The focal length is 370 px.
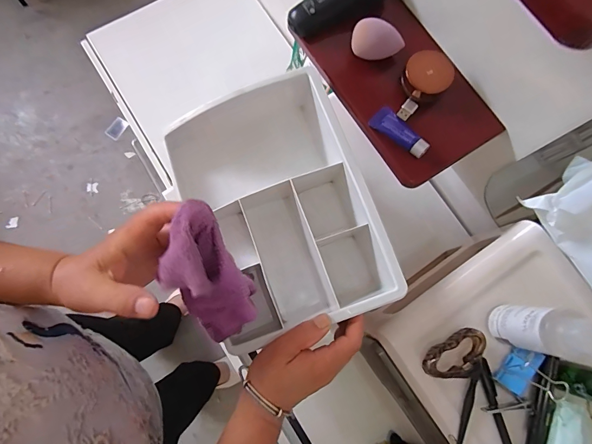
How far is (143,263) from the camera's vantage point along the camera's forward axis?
0.32 metres

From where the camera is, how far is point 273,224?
0.44 m

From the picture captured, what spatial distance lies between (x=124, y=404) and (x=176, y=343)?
0.96m

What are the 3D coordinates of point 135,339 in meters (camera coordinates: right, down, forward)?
(-0.523, 0.382, 1.182)

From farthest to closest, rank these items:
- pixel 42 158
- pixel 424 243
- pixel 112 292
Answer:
1. pixel 42 158
2. pixel 424 243
3. pixel 112 292

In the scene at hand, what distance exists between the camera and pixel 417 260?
1.983 ft

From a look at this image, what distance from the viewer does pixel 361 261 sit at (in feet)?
1.47

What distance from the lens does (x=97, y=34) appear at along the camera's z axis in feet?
2.94

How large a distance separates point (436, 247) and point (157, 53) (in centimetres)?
89.1

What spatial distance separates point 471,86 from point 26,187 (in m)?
1.51

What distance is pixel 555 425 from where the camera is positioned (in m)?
0.38

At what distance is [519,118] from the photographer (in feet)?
1.27

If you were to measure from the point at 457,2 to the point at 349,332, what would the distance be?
0.37 m

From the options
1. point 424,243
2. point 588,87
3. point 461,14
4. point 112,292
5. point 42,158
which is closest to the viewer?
point 112,292

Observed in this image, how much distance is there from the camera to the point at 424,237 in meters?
0.61

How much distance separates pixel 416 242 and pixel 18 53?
5.935 feet

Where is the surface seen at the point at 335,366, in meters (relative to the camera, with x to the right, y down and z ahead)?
(0.037, 0.135, 0.345)

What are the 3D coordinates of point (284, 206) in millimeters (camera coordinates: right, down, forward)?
(-14, -18, 442)

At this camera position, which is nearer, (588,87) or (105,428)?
(105,428)

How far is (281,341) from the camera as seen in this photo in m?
0.35

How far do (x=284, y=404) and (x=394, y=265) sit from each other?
0.568ft

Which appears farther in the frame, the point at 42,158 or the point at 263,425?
the point at 42,158

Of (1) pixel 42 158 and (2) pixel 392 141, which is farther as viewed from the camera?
(1) pixel 42 158
